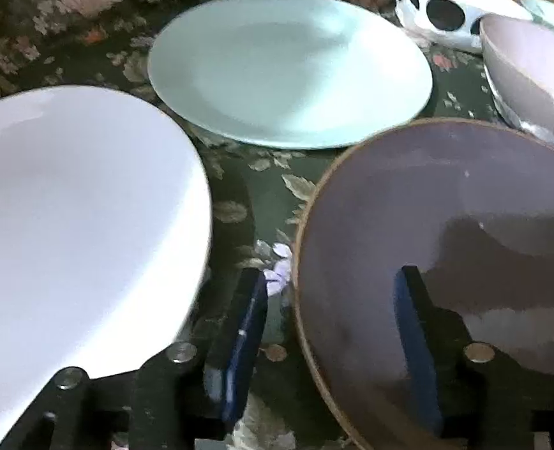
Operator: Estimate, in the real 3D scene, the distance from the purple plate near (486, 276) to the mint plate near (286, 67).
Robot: about 0.18 m
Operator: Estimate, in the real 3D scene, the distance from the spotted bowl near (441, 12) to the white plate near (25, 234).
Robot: about 0.31 m
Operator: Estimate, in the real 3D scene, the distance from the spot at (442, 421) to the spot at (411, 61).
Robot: about 0.24 m
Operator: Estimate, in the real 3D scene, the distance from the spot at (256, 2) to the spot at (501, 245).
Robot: about 0.25 m
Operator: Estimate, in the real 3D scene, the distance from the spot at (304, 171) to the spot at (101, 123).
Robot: about 0.11 m
